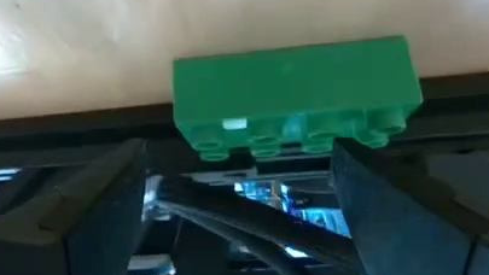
finger-to-green block gap = 3 centimetres
